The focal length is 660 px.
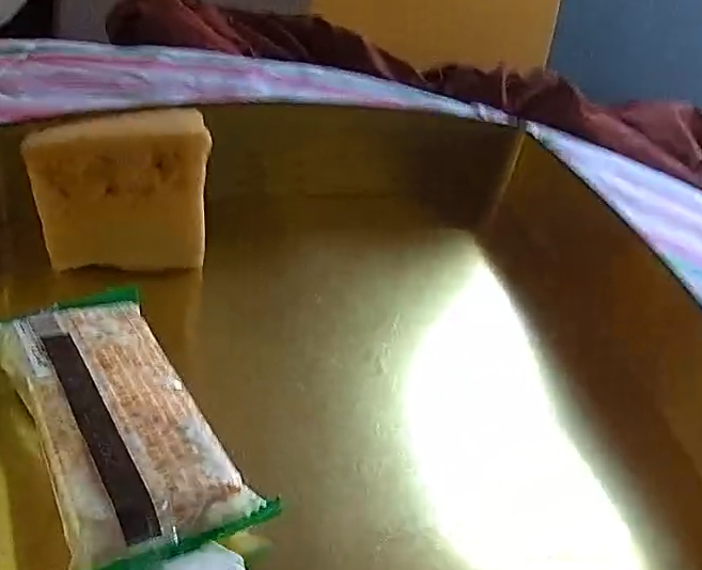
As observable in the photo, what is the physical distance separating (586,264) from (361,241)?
11.0 centimetres

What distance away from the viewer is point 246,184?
31.0 cm

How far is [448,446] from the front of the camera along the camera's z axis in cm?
22.3

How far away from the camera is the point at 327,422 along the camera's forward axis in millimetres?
217

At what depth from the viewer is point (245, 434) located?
0.20 metres

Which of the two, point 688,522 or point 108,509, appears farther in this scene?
point 688,522

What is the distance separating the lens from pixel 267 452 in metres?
0.20

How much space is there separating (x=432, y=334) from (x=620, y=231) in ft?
0.35

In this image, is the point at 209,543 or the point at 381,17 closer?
the point at 209,543

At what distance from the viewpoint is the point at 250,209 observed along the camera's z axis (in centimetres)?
30.7

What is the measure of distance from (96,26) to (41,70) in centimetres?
57.0

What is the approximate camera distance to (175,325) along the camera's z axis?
23.7 cm

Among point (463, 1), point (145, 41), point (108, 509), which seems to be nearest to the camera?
point (108, 509)

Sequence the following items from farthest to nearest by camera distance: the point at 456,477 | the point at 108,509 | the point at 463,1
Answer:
the point at 463,1, the point at 456,477, the point at 108,509

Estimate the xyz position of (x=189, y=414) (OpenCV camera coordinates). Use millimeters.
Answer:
(-45, 36, 177)

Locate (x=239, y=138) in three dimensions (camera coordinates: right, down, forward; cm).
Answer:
(-4.8, -6.8, 29.5)

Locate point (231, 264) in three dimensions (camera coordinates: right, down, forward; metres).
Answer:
(-0.049, -0.009, 0.272)

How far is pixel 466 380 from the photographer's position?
0.25 m

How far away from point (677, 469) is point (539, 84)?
0.38 meters

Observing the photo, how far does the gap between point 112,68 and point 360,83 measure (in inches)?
6.98

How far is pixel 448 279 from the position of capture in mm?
301

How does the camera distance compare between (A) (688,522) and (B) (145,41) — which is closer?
(A) (688,522)

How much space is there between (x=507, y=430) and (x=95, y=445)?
0.488 feet
